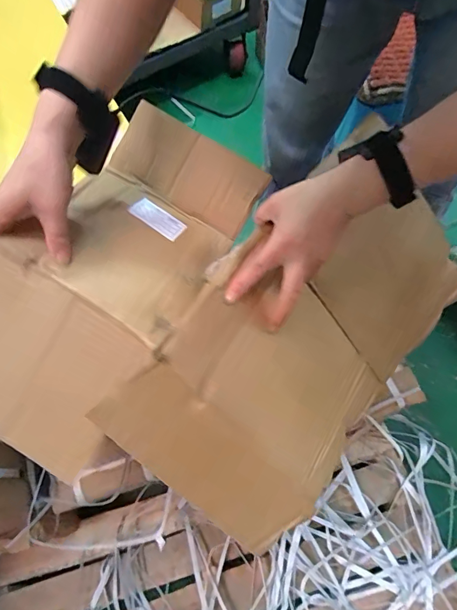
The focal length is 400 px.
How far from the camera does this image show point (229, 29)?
1.30m

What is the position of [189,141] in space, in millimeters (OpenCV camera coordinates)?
(-51, -211, 512)

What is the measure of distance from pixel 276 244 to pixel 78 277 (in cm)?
20.9

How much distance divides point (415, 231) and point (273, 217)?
22.7 centimetres

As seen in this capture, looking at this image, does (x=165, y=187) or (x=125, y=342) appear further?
(x=165, y=187)

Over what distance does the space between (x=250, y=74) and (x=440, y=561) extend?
1.45 metres

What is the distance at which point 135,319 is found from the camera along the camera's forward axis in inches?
15.41

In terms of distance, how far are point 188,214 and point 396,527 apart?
656 millimetres

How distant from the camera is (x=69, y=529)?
2.412 feet

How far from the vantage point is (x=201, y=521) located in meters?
0.76

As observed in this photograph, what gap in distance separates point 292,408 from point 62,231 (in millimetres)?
325

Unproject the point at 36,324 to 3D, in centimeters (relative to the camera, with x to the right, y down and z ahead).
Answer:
(-20.8, 2.1, 41.3)

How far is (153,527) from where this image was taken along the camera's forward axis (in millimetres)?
754

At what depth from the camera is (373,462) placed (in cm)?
83.8

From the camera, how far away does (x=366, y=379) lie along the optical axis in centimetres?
56.3

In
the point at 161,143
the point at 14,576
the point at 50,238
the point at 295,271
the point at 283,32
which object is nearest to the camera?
the point at 50,238

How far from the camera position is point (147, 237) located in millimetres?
473

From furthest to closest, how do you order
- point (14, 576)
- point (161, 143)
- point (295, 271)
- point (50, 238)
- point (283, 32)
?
point (14, 576) → point (283, 32) → point (161, 143) → point (295, 271) → point (50, 238)

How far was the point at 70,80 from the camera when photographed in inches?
14.01

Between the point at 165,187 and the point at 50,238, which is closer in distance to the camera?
the point at 50,238

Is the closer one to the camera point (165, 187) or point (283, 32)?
point (165, 187)

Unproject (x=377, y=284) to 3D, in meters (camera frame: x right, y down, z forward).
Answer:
(0.198, -0.027, 0.547)

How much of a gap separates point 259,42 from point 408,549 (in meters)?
1.51
